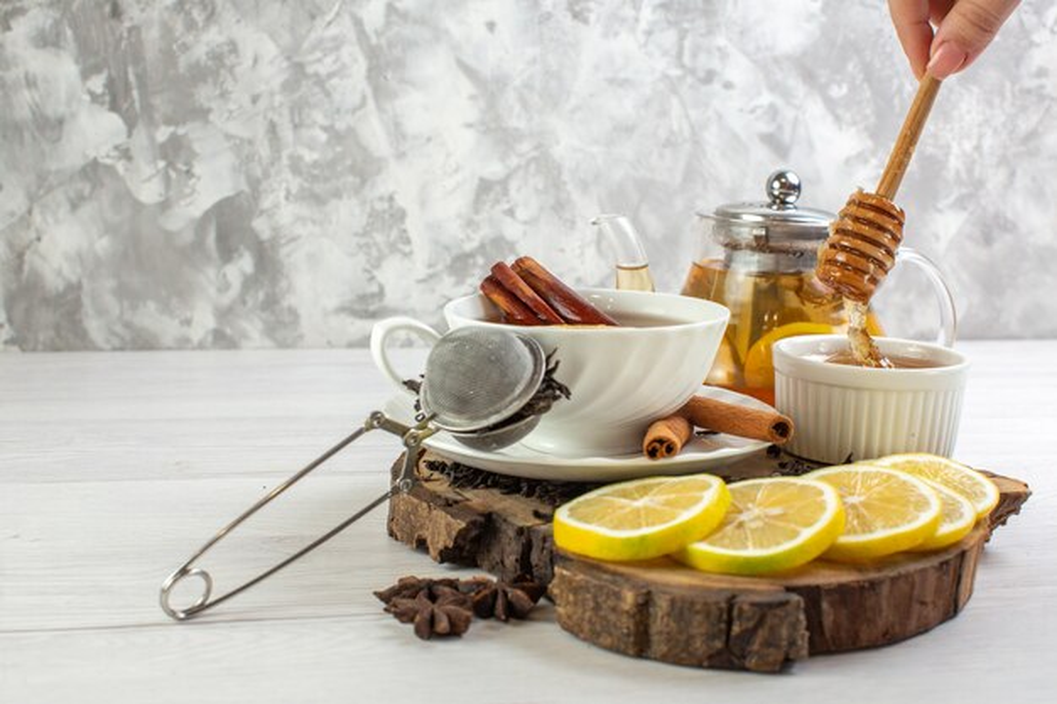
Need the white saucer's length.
Approximately 13.5 centimeters.

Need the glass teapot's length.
Approximately 15.7 centimeters.

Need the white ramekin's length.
Approximately 7.1 centimeters.

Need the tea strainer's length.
Approximately 15.8 centimeters.

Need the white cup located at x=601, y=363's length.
Approximately 12.2 centimeters.

